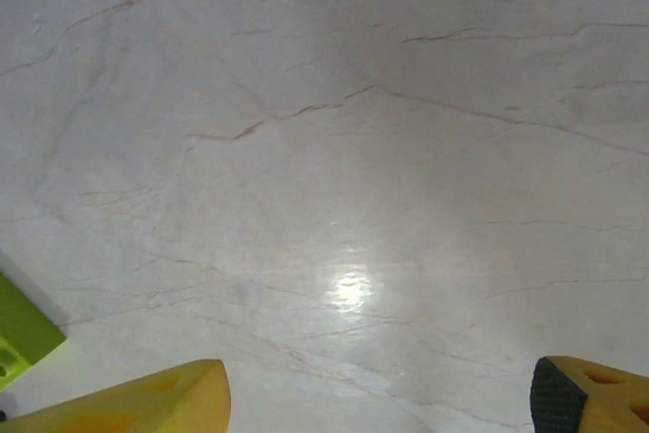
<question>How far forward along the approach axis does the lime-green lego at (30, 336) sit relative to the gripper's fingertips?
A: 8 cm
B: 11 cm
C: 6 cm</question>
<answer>A</answer>
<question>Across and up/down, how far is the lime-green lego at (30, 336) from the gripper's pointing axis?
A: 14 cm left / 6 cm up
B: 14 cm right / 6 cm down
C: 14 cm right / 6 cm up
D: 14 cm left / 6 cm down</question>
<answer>D</answer>
